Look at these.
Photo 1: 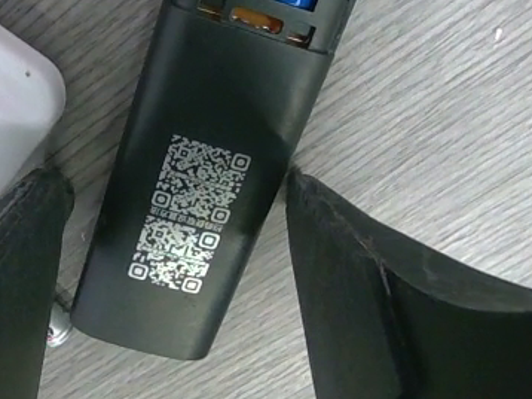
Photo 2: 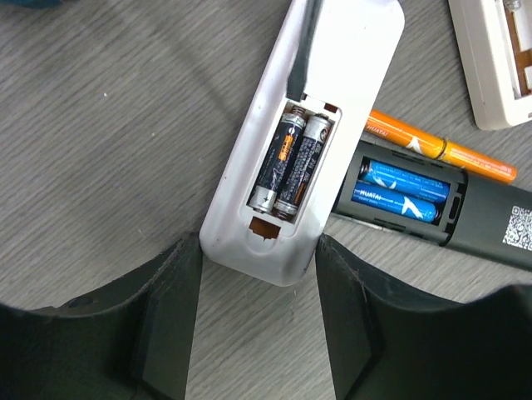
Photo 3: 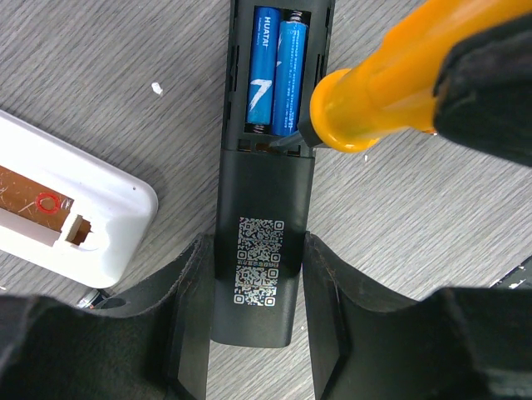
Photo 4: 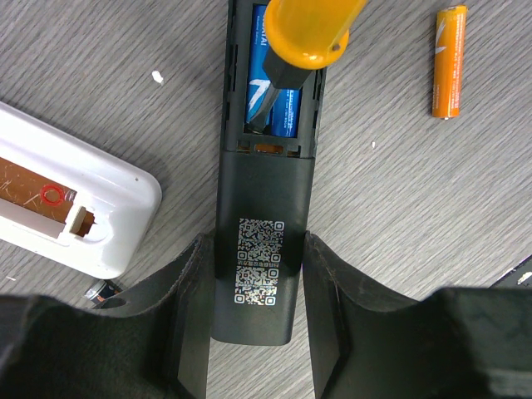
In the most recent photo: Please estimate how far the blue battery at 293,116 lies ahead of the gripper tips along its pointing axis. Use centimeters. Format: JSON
{"estimate_cm": 2.3}
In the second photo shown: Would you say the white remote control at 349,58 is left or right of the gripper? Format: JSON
{"estimate": "right"}
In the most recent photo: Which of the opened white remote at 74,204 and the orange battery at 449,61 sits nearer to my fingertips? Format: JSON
{"estimate": "opened white remote"}
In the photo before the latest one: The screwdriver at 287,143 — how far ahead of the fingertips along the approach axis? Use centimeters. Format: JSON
{"estimate_cm": 1.6}
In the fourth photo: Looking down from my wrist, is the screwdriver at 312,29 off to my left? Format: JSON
{"estimate": false}
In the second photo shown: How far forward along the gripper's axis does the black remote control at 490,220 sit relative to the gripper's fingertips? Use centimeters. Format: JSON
{"estimate_cm": 1.1}
